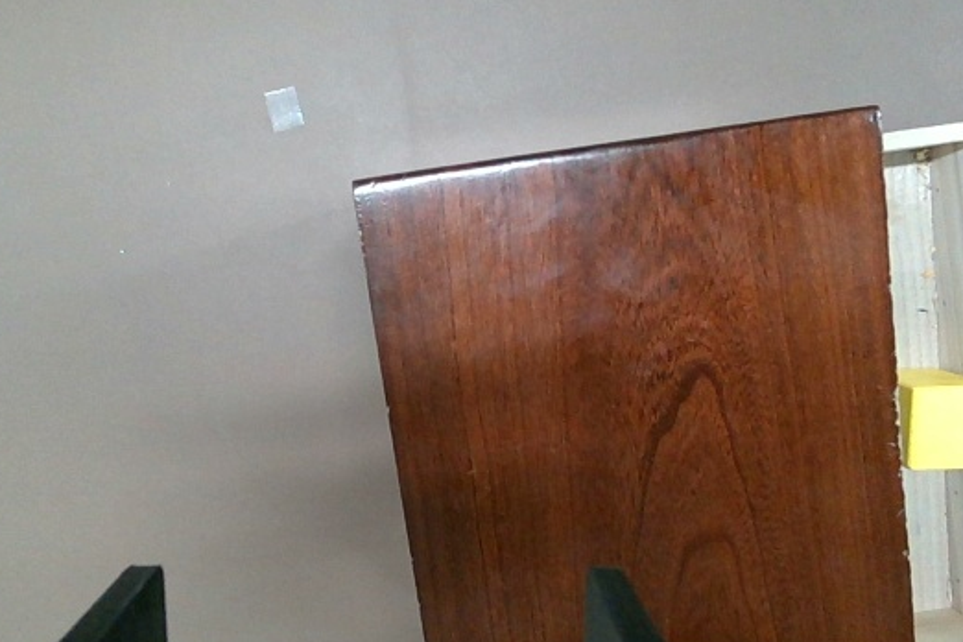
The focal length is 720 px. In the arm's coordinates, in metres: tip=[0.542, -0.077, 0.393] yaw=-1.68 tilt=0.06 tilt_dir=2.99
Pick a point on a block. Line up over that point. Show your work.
Block: pixel (945, 408)
Going straight down, the gripper lands at: (401, 383)
Gap right in the image ~ 0.310 m
Gap up in the image ~ -0.034 m
Image right, in the arm's axes = (cos(yaw), sin(yaw)) = (cos(-1.68), sin(-1.68)) = (-0.109, -0.994)
Image up, in the arm's axes = (-sin(yaw), cos(yaw)) = (0.994, -0.109)
Move = gap right * image right + gap up * image up = 0.310 * (-0.109, -0.994) + (-0.034) * (0.994, -0.109) = (-0.068, -0.304) m
New position = tip + move = (0.542, -0.077) + (-0.068, -0.304) = (0.474, -0.381) m
Distance to move = sqrt((-0.068)**2 + (-0.304)**2) = 0.312 m
Lined up already (within 0.02 m)? 0.312 >= 0.02, so no
